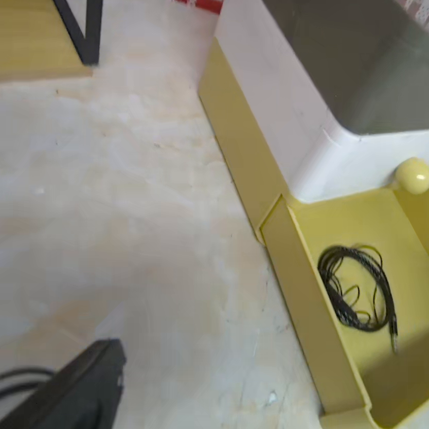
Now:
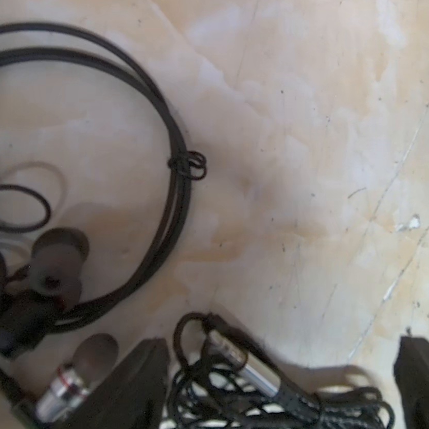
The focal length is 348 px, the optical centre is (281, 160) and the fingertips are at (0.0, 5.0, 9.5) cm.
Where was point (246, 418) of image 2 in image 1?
out of view
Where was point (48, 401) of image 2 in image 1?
out of view
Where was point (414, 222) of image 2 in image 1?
[272, 397]
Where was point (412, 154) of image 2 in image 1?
[259, 349]
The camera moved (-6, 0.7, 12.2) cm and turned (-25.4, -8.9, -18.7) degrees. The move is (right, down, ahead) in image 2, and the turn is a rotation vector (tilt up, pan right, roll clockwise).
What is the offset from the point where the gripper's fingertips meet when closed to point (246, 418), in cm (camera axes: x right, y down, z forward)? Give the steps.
Match in image 1: out of view, so can't triangulate
Depth by eye ~ 11.3 cm
Right of the camera ~ -1.2 cm
Down from the camera ~ 7.9 cm
Offset = (right, down, depth) - fingertips = (-1.2, 7.9, 11.3) - (0.0, 5.0, 9.5) = (-1.2, 2.9, 1.8) cm
Between the fingers? no
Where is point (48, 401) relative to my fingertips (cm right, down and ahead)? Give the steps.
Match in image 1: out of view, so can't triangulate
Depth by eye ~ 9.6 cm
Right of the camera ~ -6.5 cm
Down from the camera ~ 6.3 cm
Offset = (right, down, depth) - fingertips = (-6.5, 6.3, 9.6) - (0.0, 5.0, 9.5) = (-6.5, 1.3, 0.1) cm
Between the fingers? no
